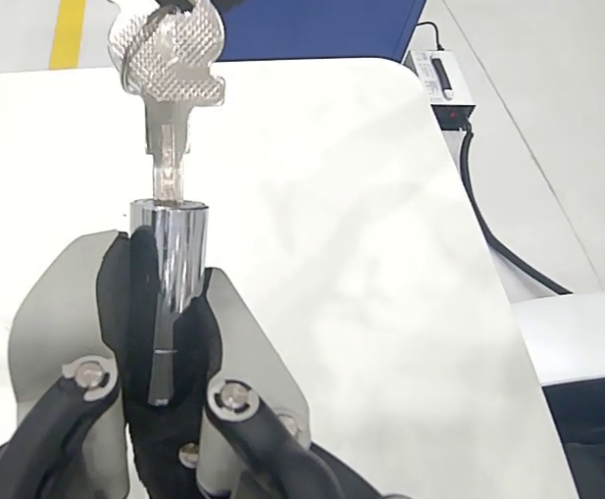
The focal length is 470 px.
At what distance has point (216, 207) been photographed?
472 millimetres

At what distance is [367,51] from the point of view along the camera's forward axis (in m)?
1.28

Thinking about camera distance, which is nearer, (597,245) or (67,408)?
(67,408)

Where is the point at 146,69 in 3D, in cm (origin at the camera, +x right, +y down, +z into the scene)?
(-3.2, -3.9, 9.7)

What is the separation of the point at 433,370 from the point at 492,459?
75mm

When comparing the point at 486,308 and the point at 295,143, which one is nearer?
the point at 486,308

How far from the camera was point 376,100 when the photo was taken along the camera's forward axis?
593 mm

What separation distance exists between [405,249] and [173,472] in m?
0.40

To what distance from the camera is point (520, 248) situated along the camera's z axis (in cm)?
133.0

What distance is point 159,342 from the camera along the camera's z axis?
3.83 inches

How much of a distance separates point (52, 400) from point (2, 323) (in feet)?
1.06

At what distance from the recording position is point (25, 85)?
0.52m

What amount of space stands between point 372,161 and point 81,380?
1.613 ft

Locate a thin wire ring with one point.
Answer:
(142, 38)

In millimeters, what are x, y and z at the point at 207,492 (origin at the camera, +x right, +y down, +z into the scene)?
(-16, 45, 83)

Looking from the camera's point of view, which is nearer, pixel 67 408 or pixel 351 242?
pixel 67 408

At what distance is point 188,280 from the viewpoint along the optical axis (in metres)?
0.10

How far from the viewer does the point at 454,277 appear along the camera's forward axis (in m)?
0.47

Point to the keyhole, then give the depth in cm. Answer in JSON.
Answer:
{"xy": [173, 207], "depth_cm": 10.3}
